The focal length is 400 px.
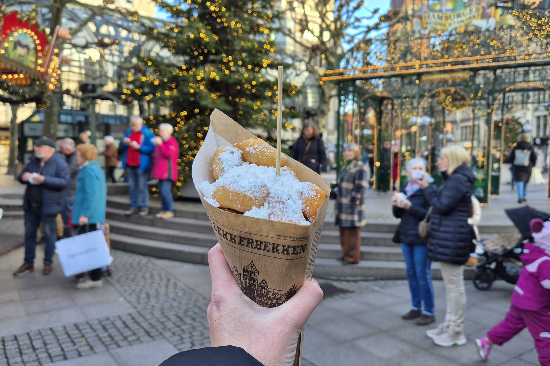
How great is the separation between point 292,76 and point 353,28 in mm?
14726

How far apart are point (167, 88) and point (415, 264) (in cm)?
731

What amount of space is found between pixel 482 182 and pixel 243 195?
11.7 meters

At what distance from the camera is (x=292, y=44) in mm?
47969

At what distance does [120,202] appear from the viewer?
9.70 m

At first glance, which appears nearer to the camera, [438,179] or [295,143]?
[295,143]

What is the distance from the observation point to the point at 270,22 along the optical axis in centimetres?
1052

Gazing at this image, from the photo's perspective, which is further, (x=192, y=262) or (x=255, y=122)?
(x=255, y=122)

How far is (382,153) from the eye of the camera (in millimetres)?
15164

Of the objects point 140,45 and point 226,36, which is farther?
point 140,45

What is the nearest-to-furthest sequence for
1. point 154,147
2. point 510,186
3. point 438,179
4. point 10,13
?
point 10,13 < point 154,147 < point 438,179 < point 510,186

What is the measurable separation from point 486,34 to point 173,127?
8.72 metres

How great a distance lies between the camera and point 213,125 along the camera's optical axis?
1696 mm

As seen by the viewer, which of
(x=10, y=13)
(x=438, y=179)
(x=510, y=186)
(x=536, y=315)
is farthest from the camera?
(x=510, y=186)

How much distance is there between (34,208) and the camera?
597 cm

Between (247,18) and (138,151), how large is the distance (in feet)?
14.5

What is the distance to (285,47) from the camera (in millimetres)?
24594

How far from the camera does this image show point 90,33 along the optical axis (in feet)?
70.5

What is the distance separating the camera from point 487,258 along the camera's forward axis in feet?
18.8

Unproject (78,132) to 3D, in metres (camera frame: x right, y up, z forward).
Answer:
(-10.93, 2.79, 22.30)

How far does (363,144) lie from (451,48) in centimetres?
958

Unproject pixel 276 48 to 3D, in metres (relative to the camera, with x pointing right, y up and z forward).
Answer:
(0.04, 3.45, 10.31)

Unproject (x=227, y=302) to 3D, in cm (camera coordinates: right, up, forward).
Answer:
(-16, -40, 133)
